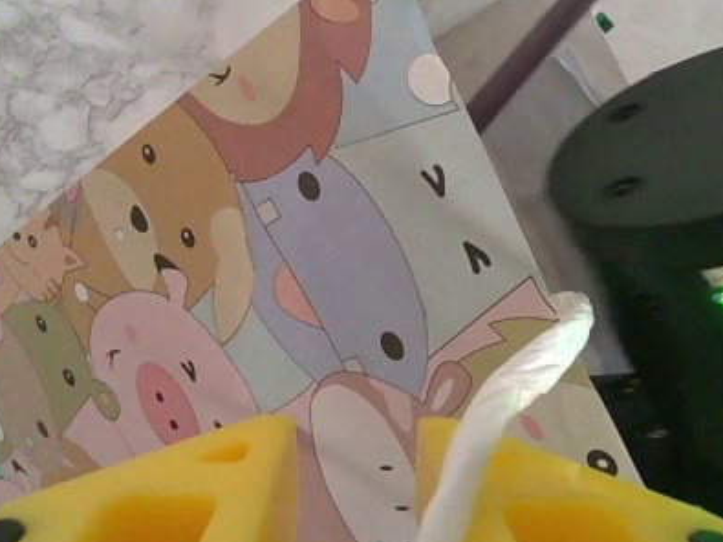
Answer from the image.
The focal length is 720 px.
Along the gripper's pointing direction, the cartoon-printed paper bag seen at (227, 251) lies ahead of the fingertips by 7.1 centimeters.
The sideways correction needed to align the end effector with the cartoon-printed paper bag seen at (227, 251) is 3.1 centimeters to the left.
